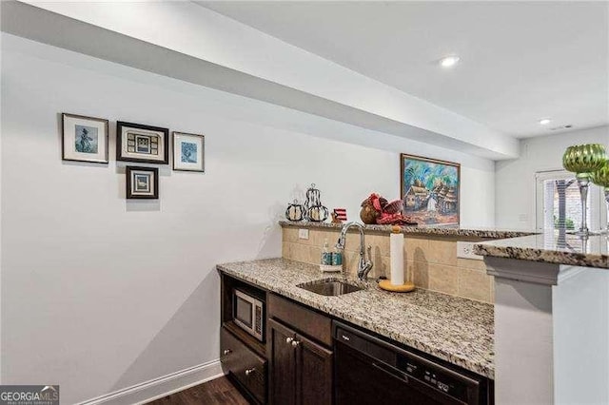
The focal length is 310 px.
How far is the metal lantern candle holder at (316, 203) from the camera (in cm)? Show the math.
Edge pixels: (308, 187), (322, 222)
True size ≈ 34.7 cm
Apparent size = √((322 − 308)² + (222 − 187)²) = 38 px
Distance from the camera = focal length × true size ÷ apparent size = 310 × 34.7 ÷ 38 = 283.1 cm
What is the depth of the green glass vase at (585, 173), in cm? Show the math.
Edge pixels: (567, 148), (588, 234)
True size ≈ 33.7 cm
Apparent size = √((588 − 567)² + (234 − 148)²) = 89 px
Distance from the camera = focal length × true size ÷ apparent size = 310 × 33.7 ÷ 89 = 117.4 cm
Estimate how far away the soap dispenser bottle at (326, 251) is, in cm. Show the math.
Edge pixels: (326, 240), (326, 265)
True size ≈ 17.2 cm
Apparent size = 265 − 240 = 25 px
Distance from the camera = focal length × true size ÷ apparent size = 310 × 17.2 ÷ 25 = 213.3 cm
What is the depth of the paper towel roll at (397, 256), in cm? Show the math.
Edge pixels: (396, 233), (397, 285)
True size ≈ 28.6 cm
Apparent size = √((397 − 396)² + (285 − 233)²) = 52 px
Distance from the camera = focal length × true size ÷ apparent size = 310 × 28.6 ÷ 52 = 170.5 cm
